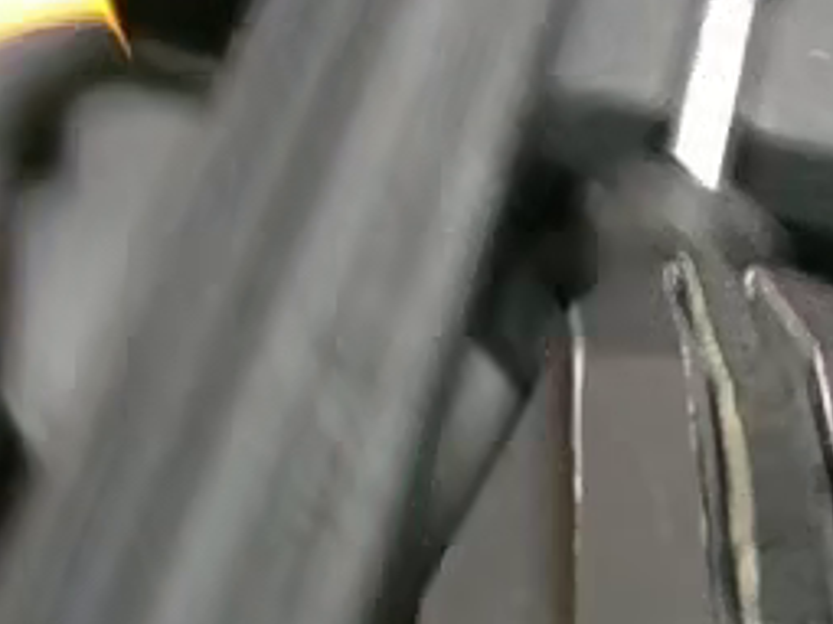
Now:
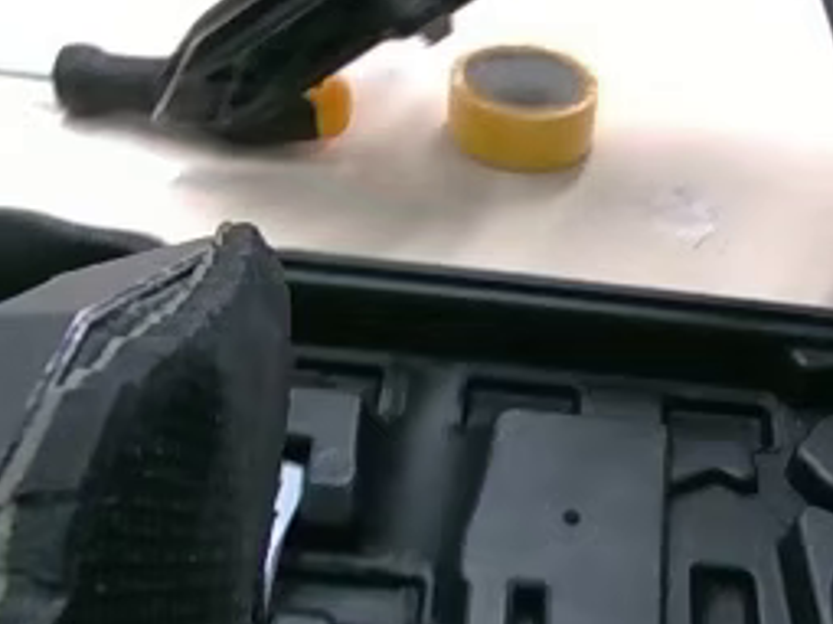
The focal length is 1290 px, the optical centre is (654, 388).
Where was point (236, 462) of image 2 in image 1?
on the gripper
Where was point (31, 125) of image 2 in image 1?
out of view
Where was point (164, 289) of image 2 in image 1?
moved
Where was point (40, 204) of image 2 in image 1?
out of view
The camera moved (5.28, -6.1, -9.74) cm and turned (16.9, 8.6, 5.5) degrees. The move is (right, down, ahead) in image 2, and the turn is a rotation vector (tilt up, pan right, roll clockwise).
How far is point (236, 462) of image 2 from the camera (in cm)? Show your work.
Match in image 1: it moves with the camera, so can't triangulate
Depth by eye ~ 8.4 cm
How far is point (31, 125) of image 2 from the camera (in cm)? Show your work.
Match in image 1: out of view, so can't triangulate
Depth by eye ~ 36.8 cm
